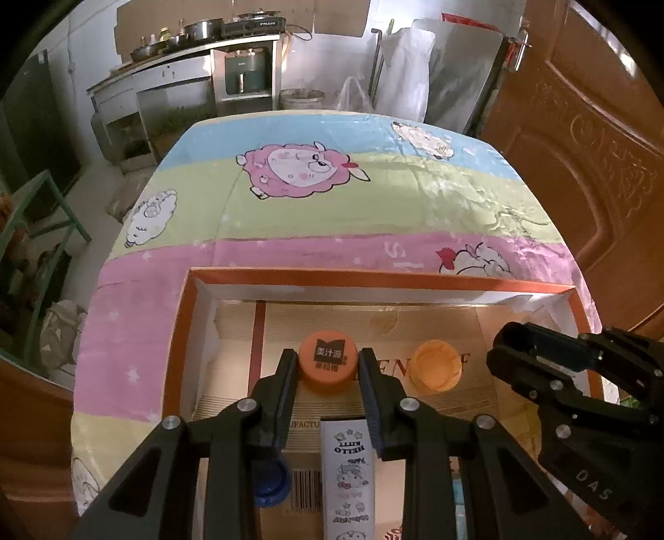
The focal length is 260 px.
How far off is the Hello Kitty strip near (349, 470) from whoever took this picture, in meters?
0.094 meters
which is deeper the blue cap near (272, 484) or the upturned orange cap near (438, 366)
The upturned orange cap
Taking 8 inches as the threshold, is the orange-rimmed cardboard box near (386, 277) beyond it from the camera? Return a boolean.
False
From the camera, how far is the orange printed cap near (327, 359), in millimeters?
117 millimeters
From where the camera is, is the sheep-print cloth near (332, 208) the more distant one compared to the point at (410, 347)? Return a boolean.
True
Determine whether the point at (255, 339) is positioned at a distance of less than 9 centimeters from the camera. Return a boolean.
False
